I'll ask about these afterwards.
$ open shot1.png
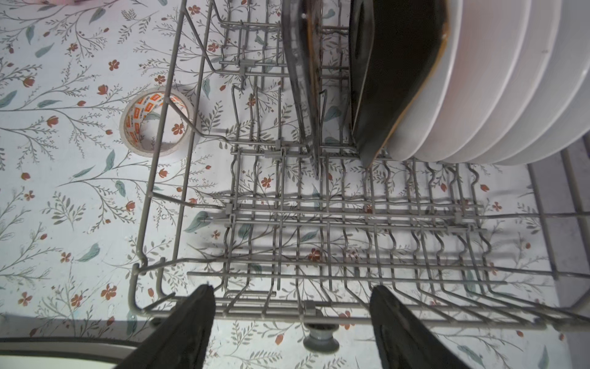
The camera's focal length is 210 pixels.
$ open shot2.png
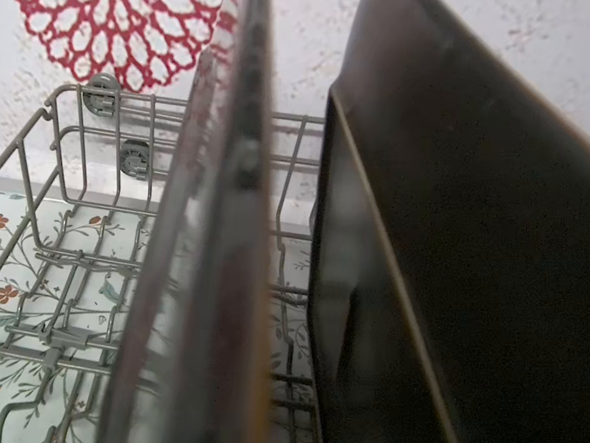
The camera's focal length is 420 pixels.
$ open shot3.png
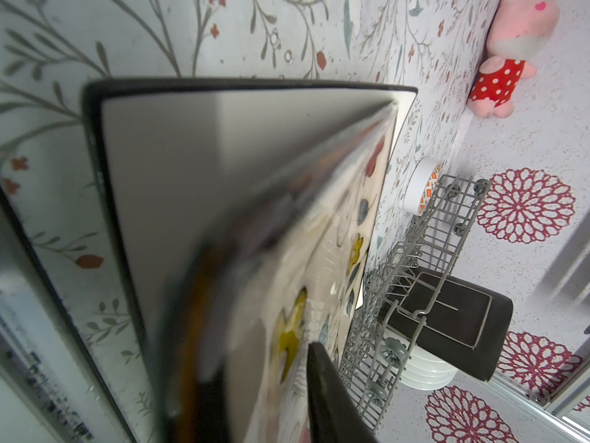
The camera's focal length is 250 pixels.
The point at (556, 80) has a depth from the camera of 502 millimeters.
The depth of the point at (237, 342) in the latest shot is 123 millimeters.
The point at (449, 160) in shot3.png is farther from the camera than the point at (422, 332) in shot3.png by 158 millimeters.
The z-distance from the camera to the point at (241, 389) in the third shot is 70 millimeters.
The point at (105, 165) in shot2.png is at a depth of 360 millimeters.
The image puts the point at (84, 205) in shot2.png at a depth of 329 millimeters.
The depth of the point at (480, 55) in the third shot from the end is 129 millimeters.
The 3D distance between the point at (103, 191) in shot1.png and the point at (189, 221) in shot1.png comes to 120 millimeters.
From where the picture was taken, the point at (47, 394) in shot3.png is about 96 millimeters away.
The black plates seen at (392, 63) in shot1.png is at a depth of 113 millimeters.
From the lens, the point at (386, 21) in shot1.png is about 108 millimeters away.
